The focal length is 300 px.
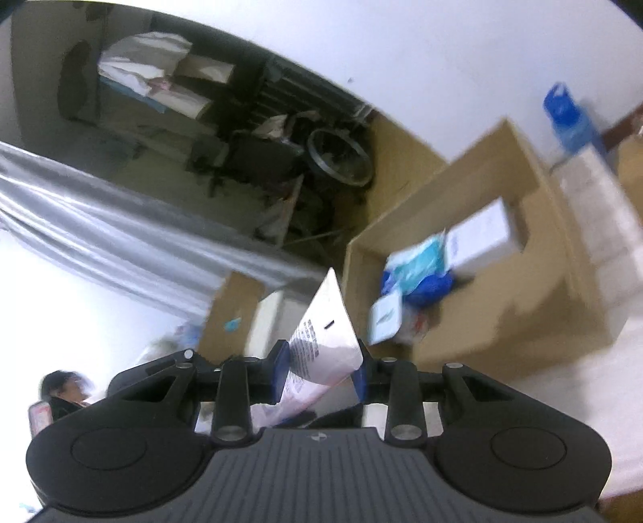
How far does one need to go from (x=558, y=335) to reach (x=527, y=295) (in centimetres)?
6.3

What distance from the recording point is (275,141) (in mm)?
1639

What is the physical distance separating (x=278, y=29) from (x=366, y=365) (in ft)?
2.455

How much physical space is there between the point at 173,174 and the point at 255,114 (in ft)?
2.938

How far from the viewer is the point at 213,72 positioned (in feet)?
5.241

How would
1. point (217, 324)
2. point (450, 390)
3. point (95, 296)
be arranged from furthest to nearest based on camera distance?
point (95, 296)
point (217, 324)
point (450, 390)

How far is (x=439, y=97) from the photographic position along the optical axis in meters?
0.580

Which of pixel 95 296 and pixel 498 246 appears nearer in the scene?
pixel 498 246

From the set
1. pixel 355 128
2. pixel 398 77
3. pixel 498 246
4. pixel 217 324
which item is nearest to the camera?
pixel 498 246

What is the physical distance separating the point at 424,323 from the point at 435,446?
36.6cm

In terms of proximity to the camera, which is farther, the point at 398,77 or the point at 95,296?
the point at 95,296

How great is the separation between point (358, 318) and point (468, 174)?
238 millimetres

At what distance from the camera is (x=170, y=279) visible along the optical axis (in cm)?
122.2

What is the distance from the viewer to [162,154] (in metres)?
1.784

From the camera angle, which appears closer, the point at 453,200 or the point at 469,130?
the point at 453,200

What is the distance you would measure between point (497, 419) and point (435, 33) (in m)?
0.703

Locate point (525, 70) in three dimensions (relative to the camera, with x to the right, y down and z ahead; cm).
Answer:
(45.4, -46.1, 43.5)

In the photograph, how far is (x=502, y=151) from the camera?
0.267 meters

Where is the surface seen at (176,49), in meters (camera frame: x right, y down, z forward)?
(-0.917, -1.427, 1.314)

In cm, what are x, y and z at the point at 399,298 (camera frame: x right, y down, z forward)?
(10.0, 2.8, 38.5)

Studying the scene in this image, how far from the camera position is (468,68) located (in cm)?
49.0

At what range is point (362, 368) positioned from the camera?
100 mm

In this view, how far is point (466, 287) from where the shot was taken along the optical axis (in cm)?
36.0
